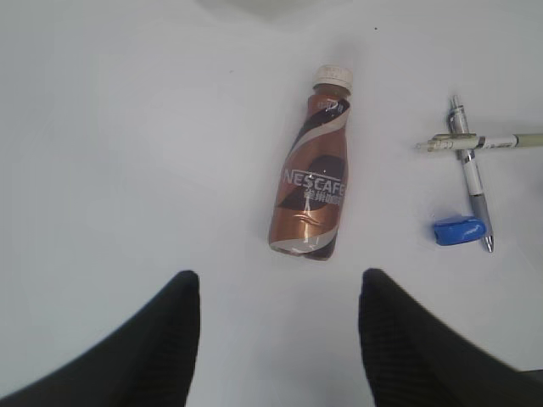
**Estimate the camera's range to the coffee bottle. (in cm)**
33.8

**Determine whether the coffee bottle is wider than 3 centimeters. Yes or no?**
yes

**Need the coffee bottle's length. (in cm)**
16.2

